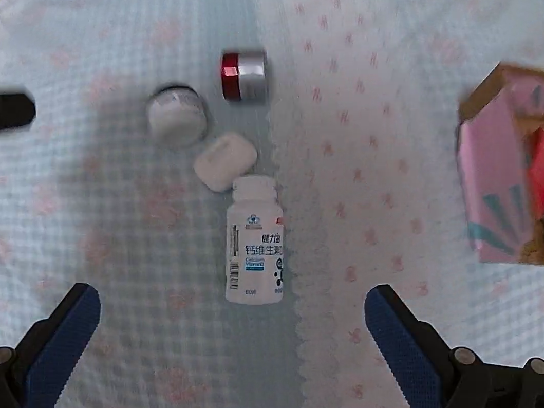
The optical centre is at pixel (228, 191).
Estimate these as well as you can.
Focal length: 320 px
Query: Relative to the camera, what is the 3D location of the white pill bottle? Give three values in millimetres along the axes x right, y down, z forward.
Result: [19, 15, 243]
